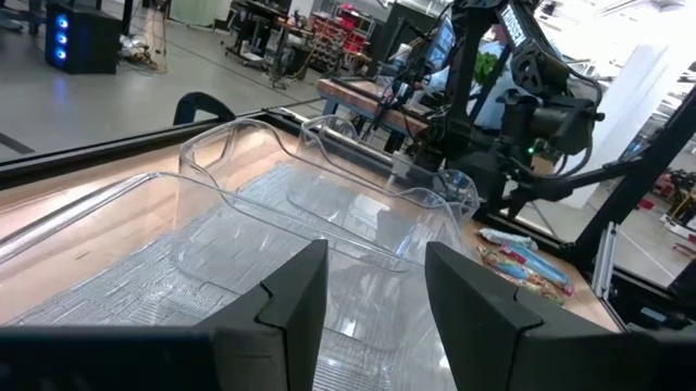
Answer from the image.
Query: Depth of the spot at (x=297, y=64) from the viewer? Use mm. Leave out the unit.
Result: 4392
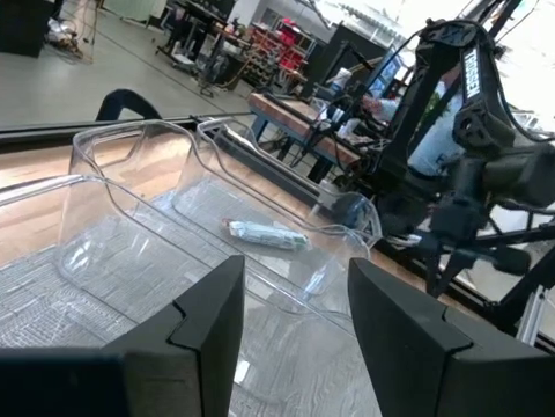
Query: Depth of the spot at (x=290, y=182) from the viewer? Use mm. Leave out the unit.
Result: 749
